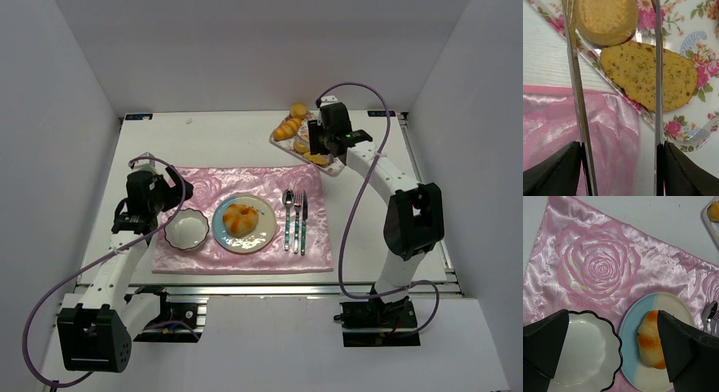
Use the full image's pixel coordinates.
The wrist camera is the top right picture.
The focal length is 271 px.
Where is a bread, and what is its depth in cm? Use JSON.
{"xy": [606, 9], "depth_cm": 24.8}
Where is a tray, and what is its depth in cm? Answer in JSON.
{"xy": [709, 97], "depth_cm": 29.7}
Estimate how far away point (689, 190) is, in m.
0.083
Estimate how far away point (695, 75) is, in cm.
26.4
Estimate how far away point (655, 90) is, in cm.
26.9
